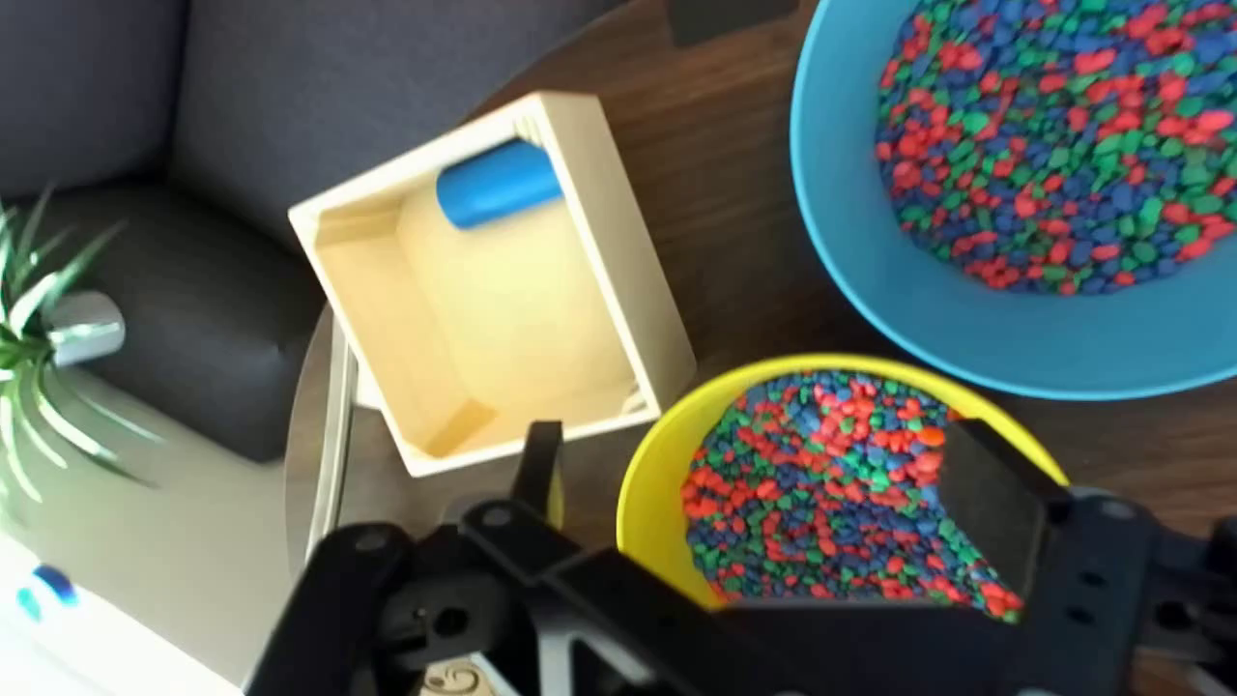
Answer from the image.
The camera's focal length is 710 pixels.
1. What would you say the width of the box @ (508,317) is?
14.4 cm
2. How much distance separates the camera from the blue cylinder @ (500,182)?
30.8 cm
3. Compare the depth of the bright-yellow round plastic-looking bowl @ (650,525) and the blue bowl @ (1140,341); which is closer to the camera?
the blue bowl
